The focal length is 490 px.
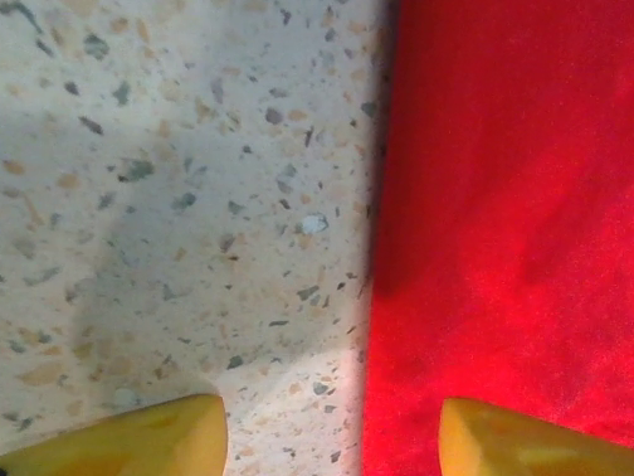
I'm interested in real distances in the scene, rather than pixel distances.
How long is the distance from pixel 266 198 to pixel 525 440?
5.3 cm

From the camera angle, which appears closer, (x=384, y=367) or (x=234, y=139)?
(x=234, y=139)

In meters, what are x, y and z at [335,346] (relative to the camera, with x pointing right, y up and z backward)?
(0.004, -0.022, -0.098)

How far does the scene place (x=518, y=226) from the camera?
0.10m

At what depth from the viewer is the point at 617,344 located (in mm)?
143

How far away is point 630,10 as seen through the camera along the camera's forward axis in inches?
3.31

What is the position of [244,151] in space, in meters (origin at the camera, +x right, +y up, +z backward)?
(-0.010, 0.012, -0.070)

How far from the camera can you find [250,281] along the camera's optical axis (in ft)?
0.27

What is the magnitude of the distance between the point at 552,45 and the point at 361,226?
4.3cm

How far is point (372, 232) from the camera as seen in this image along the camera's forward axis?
0.295 feet

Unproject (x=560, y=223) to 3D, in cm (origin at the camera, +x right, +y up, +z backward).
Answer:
(5.2, 0.3, -10.3)

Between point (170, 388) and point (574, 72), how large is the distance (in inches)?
3.47

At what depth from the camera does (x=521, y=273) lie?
0.340ft

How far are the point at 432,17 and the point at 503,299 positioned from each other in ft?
0.20

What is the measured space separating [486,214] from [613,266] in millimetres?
56

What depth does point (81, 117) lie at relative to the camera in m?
0.06

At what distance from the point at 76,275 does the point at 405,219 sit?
0.172 feet

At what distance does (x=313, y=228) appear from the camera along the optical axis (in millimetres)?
82

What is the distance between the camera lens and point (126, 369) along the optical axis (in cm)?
7.6

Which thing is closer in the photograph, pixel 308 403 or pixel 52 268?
pixel 52 268
